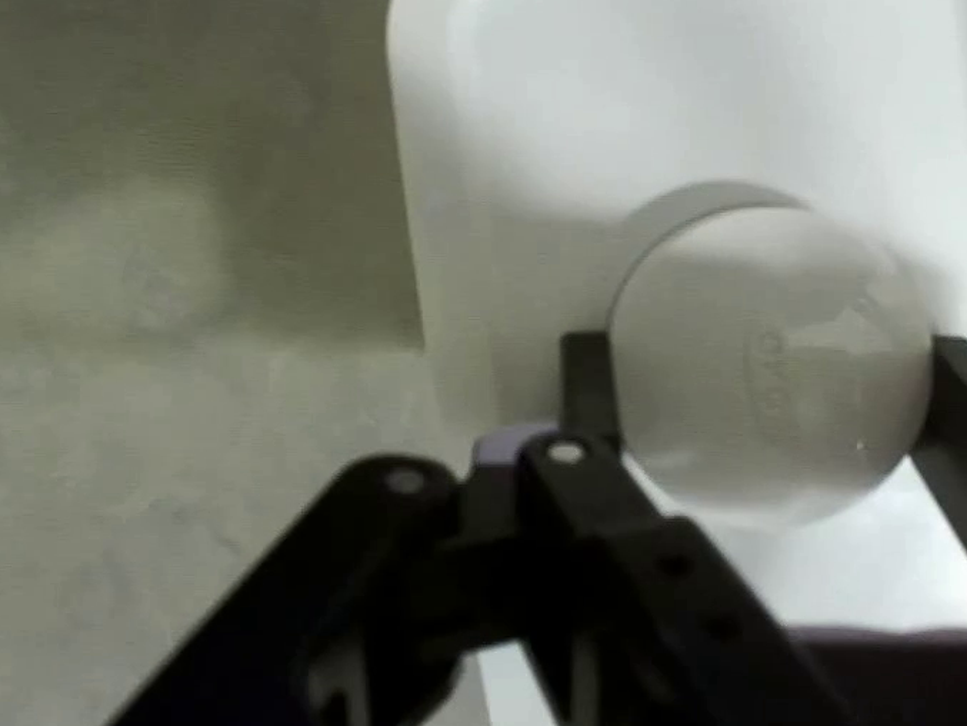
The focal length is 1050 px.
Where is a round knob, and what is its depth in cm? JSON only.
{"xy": [770, 299], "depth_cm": 17.2}
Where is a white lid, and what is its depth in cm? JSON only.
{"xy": [727, 76], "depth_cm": 17.6}
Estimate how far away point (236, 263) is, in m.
0.365
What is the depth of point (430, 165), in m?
0.179
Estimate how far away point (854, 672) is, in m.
0.091
